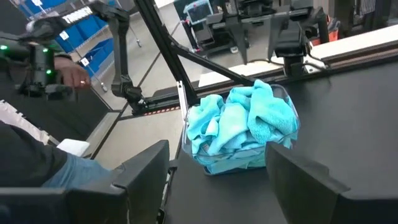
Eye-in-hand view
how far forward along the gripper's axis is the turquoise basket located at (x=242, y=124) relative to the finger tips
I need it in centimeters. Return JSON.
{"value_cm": 27.1}
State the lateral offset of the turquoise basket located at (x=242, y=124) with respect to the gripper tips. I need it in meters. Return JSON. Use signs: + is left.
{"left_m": -0.072}
